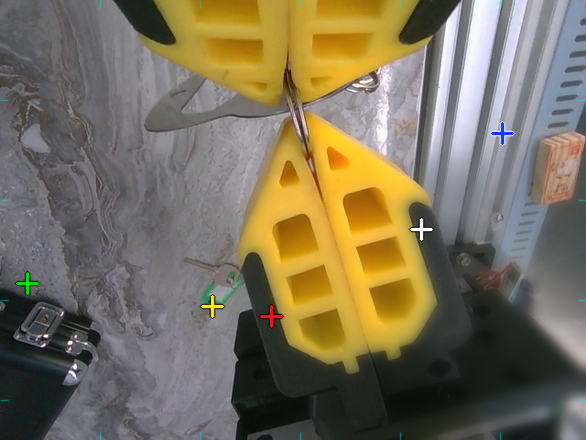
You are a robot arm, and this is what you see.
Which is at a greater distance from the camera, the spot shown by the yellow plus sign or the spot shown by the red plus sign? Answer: The spot shown by the yellow plus sign
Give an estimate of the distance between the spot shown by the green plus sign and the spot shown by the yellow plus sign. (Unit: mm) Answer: 170 millimetres
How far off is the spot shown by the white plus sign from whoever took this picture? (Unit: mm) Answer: 87 millimetres
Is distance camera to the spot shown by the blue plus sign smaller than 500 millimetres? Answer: Yes
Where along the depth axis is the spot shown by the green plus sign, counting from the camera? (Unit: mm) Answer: 326 millimetres
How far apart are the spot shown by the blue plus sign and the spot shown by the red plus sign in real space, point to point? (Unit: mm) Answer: 291 millimetres
